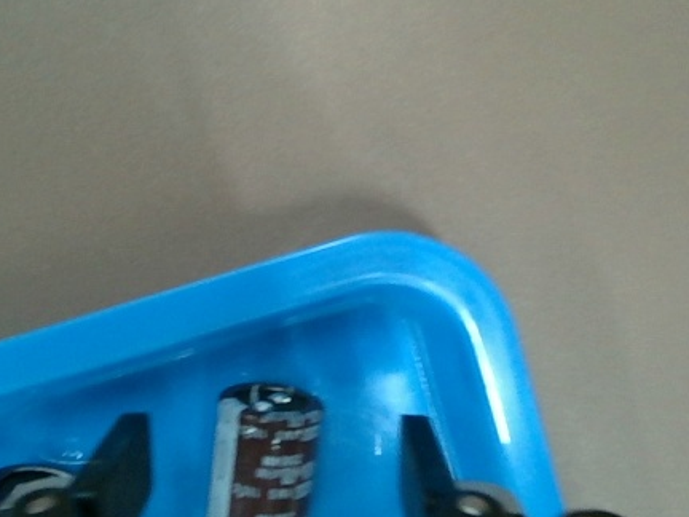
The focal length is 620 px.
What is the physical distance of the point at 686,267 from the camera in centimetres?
20.1

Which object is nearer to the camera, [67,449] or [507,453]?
[507,453]

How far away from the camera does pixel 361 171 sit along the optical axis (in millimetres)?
187

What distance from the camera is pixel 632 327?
0.660 ft

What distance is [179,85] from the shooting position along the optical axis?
179mm

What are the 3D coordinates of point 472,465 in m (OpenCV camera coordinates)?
(0.037, 0.060, 0.183)

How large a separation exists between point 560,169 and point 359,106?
0.214 ft

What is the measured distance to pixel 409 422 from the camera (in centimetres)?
15.8

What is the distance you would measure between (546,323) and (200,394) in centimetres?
10.9

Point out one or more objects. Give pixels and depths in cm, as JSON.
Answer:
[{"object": "dark brown electrolytic capacitor", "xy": [271, 477], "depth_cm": 16.5}, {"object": "tray floor", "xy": [346, 394], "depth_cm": 19.1}]

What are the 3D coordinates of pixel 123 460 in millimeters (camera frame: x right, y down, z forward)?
(-50, 46, 139)

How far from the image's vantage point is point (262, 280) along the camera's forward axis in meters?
0.15

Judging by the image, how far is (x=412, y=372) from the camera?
192mm

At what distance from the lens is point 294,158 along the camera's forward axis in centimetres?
18.5

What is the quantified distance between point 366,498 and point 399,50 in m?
0.14

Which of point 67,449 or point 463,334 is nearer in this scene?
point 463,334

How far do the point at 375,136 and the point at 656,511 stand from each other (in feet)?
0.50

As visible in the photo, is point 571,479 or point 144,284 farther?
point 571,479
